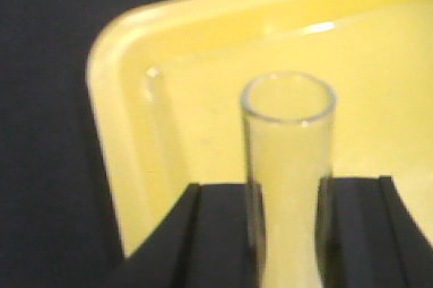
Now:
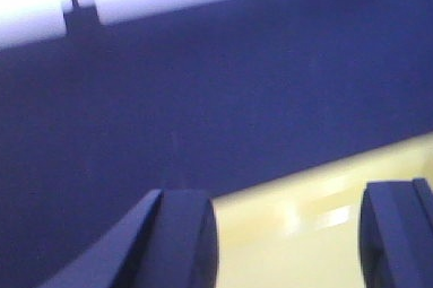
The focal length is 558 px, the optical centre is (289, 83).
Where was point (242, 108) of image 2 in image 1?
out of view
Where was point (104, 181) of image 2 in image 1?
out of view
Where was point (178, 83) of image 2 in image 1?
out of view
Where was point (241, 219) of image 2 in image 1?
[246, 9]
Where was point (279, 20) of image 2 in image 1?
out of view
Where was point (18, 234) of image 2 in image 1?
out of view
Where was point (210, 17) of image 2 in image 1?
out of view
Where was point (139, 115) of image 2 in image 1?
out of view
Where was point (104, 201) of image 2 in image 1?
out of view
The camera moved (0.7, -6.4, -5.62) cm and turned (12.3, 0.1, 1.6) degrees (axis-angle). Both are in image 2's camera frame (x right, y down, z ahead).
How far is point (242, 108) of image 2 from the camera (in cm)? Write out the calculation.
Match in image 1: out of view, so can't triangulate
Estimated depth ≈ 45.6 cm
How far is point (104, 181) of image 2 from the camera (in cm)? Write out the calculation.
Match in image 1: out of view, so can't triangulate
Estimated depth ≈ 41.1 cm
